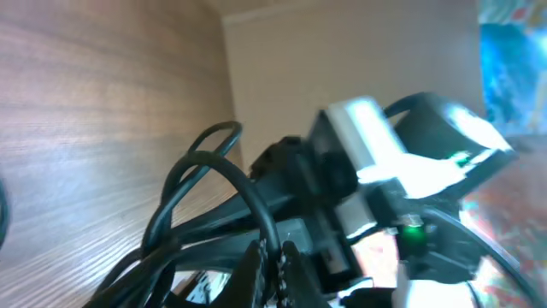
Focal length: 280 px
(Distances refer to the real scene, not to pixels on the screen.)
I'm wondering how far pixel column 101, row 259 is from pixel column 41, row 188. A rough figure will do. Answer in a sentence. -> Between pixel column 41, row 188 and pixel column 101, row 259, the distance is 14cm.
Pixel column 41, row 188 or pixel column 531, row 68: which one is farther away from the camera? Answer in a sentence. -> Of pixel column 41, row 188 and pixel column 531, row 68, the one sitting further away is pixel column 531, row 68.
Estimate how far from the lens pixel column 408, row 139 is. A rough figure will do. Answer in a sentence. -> The image puts pixel column 408, row 139 at a depth of 19cm.
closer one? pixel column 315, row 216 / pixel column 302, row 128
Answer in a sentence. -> Between pixel column 315, row 216 and pixel column 302, row 128, the one more in the foreground is pixel column 315, row 216.
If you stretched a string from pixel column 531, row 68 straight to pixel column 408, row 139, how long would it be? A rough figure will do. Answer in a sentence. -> Between pixel column 531, row 68 and pixel column 408, row 139, the distance is 252cm.
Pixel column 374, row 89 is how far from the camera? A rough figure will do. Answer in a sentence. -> Pixel column 374, row 89 appears at a camera distance of 89cm.
